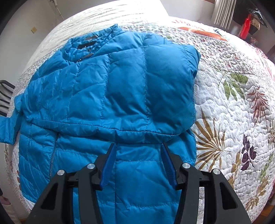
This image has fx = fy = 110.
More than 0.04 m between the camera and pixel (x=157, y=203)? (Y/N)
Y
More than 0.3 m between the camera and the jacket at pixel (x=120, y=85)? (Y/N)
N
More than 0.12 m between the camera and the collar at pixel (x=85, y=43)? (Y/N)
Y
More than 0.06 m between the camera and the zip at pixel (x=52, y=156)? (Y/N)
Y
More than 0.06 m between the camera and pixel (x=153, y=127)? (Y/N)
Y
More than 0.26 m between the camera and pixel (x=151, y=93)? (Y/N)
N
